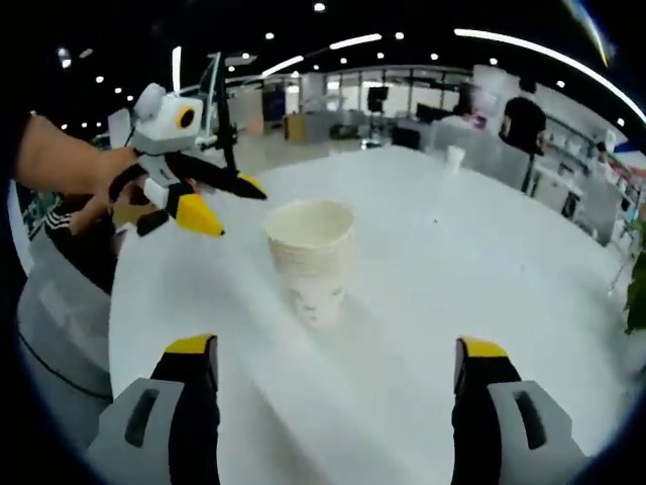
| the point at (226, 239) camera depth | 339 mm |
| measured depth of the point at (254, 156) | 4180 mm |
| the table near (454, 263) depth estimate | 288 mm |
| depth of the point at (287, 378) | 165 mm |
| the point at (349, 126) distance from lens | 5026 mm |
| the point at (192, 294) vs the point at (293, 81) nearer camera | the point at (192, 294) |
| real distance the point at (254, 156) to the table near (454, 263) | 4769 mm |
